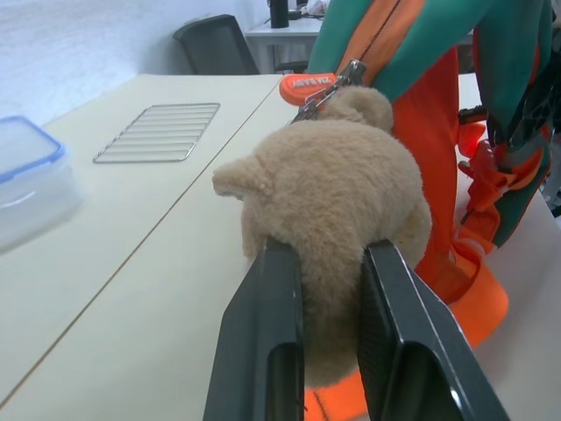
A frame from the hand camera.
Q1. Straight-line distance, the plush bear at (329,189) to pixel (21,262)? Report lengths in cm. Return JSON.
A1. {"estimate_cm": 40.7}

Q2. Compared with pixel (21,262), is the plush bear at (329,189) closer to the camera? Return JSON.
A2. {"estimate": true}

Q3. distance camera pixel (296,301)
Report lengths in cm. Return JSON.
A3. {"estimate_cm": 6.2}

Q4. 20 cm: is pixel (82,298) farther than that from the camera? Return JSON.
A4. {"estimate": true}

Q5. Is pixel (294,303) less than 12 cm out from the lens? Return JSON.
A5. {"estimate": true}

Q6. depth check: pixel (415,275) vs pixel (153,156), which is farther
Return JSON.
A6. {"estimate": "pixel (153,156)"}

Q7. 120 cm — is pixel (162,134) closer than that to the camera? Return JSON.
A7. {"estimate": true}

